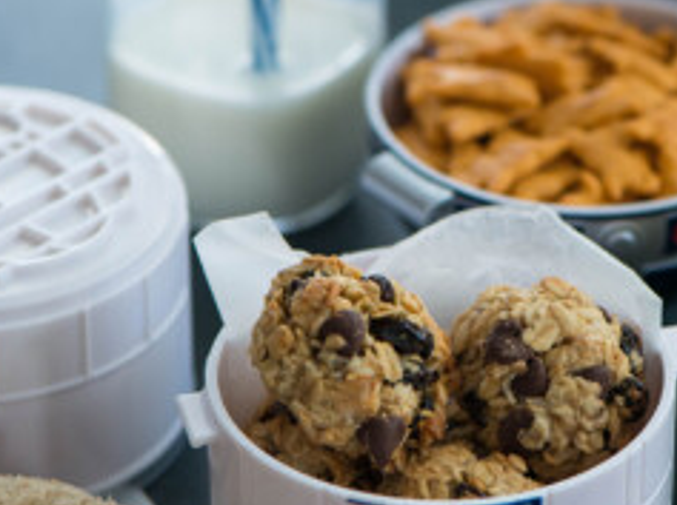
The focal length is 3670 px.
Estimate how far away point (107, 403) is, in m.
0.943
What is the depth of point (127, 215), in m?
0.952
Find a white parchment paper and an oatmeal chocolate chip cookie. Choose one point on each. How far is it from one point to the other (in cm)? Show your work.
White parchment paper: pixel (435, 263), depth: about 92.5 cm
Oatmeal chocolate chip cookie: pixel (547, 378), depth: about 87.8 cm
Difference in the image plane: about 3.8 cm
Depth difference = 92.5 - 87.8 = 4.7 cm
Straight-line distance = sqrt(difference in the image plane^2 + depth difference^2) = sqrt(3.8^2 + 4.7^2) = 6.0 cm
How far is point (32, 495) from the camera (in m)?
0.904
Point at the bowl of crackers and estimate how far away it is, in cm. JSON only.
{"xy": [589, 121], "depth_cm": 103.8}
